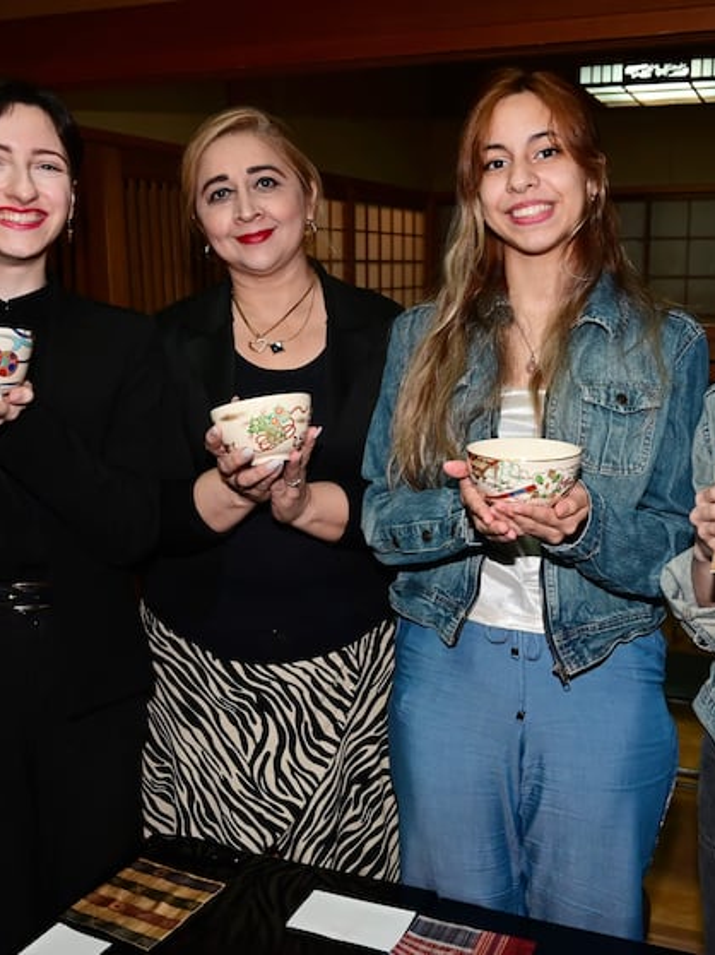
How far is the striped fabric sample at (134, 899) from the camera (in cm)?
132.7
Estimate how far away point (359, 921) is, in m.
1.278
